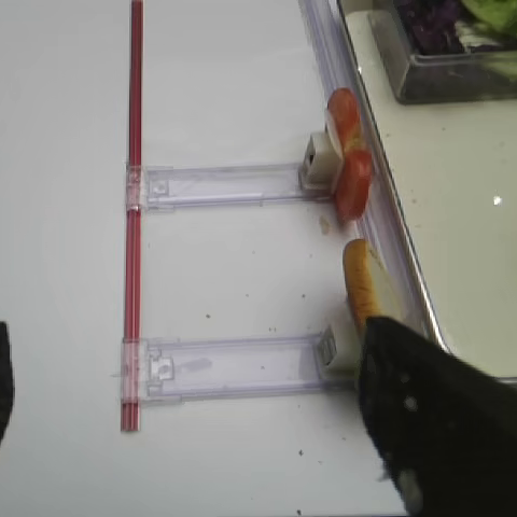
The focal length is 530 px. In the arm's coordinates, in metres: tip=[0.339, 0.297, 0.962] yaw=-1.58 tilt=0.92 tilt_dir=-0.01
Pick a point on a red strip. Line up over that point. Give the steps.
Red strip: pixel (133, 269)
Where the gripper would land: (183, 475)
Gap right in the picture ≈ -0.033 m
Gap up in the picture ≈ 0.131 m
Picture right, in the arm's axes = (cos(yaw), sin(yaw)) = (cos(-1.58), sin(-1.58)) = (-0.009, -1.000)
Picture up, in the arm's axes = (-sin(yaw), cos(yaw)) = (1.000, -0.009)
Move = gap right × picture right + gap up × picture up = -0.033 × (-0.009, -1.000) + 0.131 × (1.000, -0.009) = (0.131, 0.032) m
New position = tip + move = (0.339, 0.297) + (0.131, 0.032) = (0.470, 0.329) m
Length of the move = √(0.131² + 0.032²) = 0.135 m
Already lined up (within 0.02 m)? 0.135 ≥ 0.02, so no
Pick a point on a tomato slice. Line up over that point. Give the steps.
Tomato slice: pixel (352, 187)
Where the gripper would land: (183, 475)
Gap right in the picture ≈ 0.111 m
Gap up in the picture ≈ 0.159 m
Picture right, in the arm's axes = (cos(yaw), sin(yaw)) = (cos(-1.58), sin(-1.58)) = (-0.009, -1.000)
Picture up, in the arm's axes = (-sin(yaw), cos(yaw)) = (1.000, -0.009)
Move = gap right × picture right + gap up × picture up = 0.111 × (-0.009, -1.000) + 0.159 × (1.000, -0.009) = (0.158, -0.112) m
New position = tip + move = (0.339, 0.297) + (0.158, -0.112) = (0.497, 0.185) m
Length of the move = √(0.158² + (-0.112)²) = 0.194 m
Already lined up (within 0.02 m)? 0.194 ≥ 0.02, so no
